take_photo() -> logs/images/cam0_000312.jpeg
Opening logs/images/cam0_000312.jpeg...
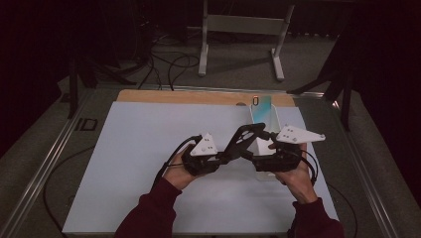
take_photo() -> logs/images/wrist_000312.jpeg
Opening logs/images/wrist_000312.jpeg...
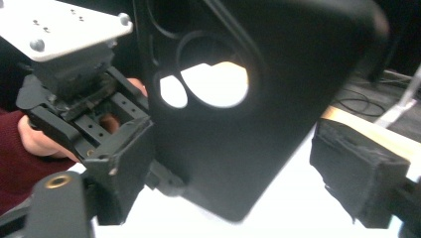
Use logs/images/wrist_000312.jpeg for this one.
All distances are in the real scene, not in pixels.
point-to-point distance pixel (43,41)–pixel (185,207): 26.1 centimetres
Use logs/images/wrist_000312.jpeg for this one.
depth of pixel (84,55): 15.9 centimetres
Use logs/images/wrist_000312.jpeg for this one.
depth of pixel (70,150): 15.1 centimetres
